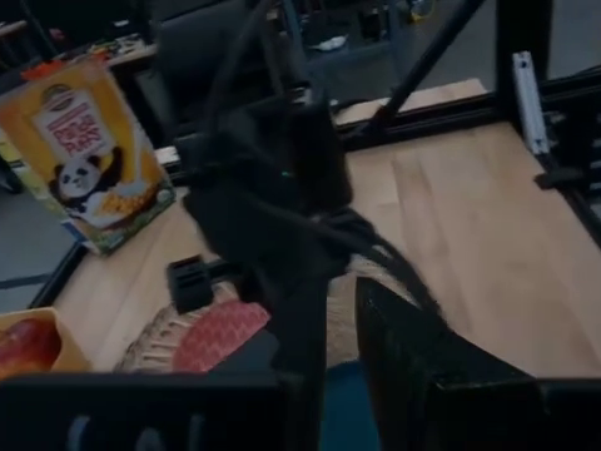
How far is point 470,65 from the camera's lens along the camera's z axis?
9.430 feet

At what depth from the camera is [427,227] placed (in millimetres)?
519

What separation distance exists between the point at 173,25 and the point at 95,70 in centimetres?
42.2

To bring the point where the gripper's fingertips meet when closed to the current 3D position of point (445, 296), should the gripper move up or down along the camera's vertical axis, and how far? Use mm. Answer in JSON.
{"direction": "down", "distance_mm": 56}

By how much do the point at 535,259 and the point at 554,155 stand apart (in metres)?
0.217

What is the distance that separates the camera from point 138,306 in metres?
0.554

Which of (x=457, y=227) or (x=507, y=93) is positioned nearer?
(x=457, y=227)

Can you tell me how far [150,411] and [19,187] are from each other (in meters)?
4.136

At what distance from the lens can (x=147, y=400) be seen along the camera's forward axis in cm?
3.5

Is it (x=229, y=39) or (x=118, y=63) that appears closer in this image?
(x=229, y=39)

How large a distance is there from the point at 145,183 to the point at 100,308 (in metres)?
0.229

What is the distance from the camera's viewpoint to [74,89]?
0.578 metres

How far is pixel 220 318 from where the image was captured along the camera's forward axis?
41.6 cm

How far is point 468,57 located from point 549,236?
9.859ft

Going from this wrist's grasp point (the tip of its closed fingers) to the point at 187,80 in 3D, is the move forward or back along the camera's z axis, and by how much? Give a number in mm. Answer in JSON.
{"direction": "forward", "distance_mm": 149}

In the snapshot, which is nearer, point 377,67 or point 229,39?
point 229,39

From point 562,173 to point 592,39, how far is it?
3.023 meters

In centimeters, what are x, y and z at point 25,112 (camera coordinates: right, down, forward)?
(-36.0, -14.8, 53.5)

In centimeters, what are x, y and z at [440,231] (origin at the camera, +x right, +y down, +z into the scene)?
(17.6, 0.7, 50.7)

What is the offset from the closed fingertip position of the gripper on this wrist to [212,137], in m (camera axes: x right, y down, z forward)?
(-0.058, -0.066, 0.101)

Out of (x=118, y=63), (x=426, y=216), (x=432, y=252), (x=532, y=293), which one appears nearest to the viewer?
(x=532, y=293)

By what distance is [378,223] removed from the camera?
549 mm

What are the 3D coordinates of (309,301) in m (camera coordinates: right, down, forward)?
(0.002, 0.017, 0.089)

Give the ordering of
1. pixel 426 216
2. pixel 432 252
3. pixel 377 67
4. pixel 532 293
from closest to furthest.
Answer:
1. pixel 532 293
2. pixel 432 252
3. pixel 426 216
4. pixel 377 67

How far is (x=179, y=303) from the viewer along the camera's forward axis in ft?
1.014

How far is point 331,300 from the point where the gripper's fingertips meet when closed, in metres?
0.361

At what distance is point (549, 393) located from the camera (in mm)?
35
